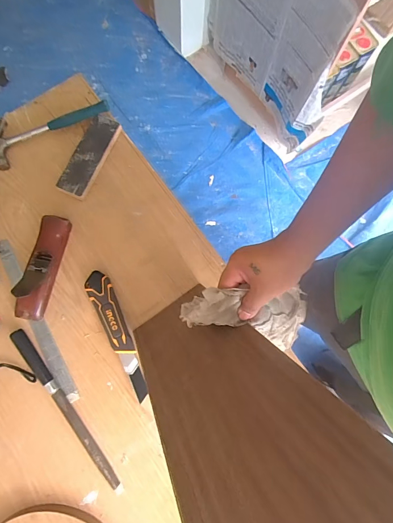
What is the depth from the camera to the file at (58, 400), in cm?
57.2
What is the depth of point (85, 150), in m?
0.654
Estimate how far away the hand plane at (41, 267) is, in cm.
60.0
